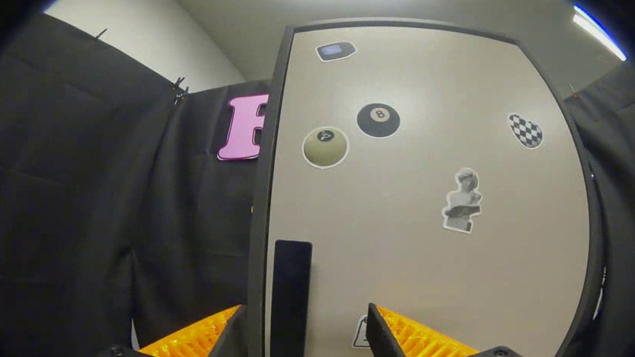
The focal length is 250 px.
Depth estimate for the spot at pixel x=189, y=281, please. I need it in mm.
634 mm

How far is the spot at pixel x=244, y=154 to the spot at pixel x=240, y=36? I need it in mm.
1877 mm

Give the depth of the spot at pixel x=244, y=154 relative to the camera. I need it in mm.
785 mm

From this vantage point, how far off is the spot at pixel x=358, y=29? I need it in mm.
297 mm

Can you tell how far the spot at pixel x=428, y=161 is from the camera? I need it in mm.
212 mm

